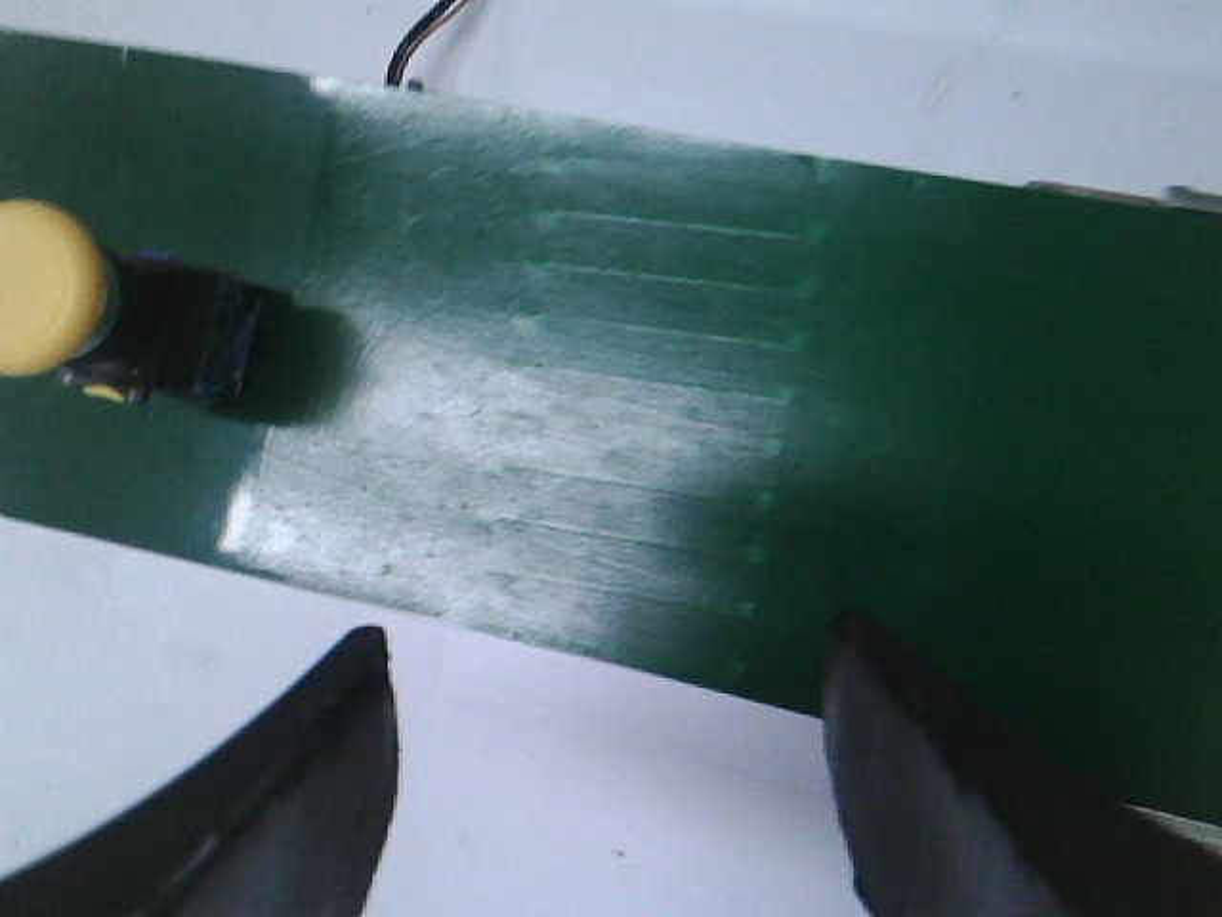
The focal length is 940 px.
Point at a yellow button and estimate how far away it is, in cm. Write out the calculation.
Position in the image: (52, 266)
Endpoints: (53, 207), (53, 367)
Span in the image = 367 - 207 = 160 px
Actual span: about 3.4 cm
Distance = focal length * actual span / span in the image = 940 * 3.4 / 160 = 20.0 cm
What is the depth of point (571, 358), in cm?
25.7
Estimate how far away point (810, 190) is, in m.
0.251
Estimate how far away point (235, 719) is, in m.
0.337
